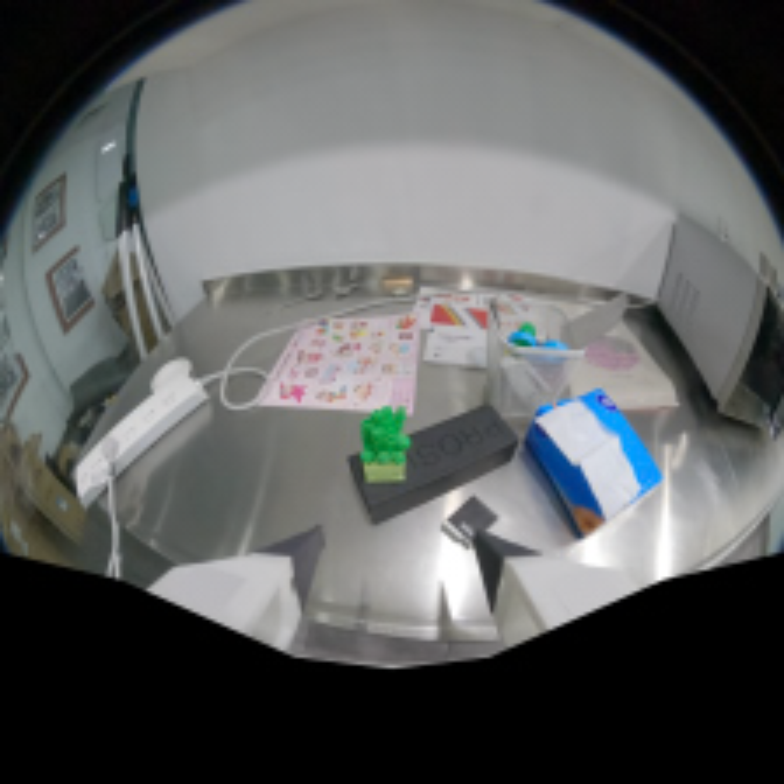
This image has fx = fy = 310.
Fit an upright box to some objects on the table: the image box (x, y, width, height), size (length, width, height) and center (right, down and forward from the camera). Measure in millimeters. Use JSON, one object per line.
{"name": "blue and white package", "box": [525, 388, 137, 148], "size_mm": [131, 107, 60], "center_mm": [204, 69, 253]}

